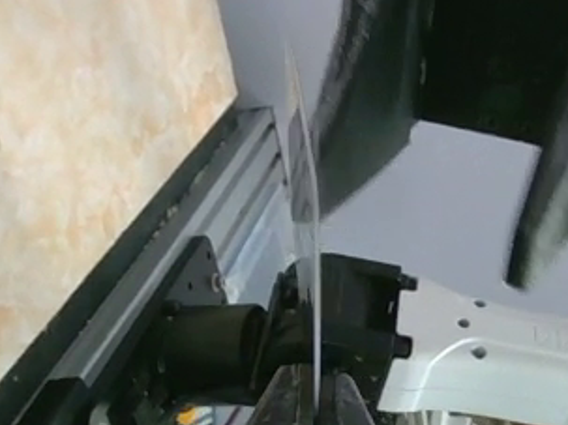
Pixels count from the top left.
the depth at the spot at pixel x=495, y=356?
=> 426mm
Tell me the distance from the camera to the spot at pixel x=203, y=379.
=> 466mm
Could you estimate how far the spot at pixel x=173, y=0 is from the camera?
=> 569mm
is the spot at pixel x=373, y=394 further away than 960mm from cam
Answer yes or no.
=> no
For the spot at pixel x=452, y=203 and the spot at pixel x=49, y=375, which is farther from the camera?
=> the spot at pixel x=452, y=203
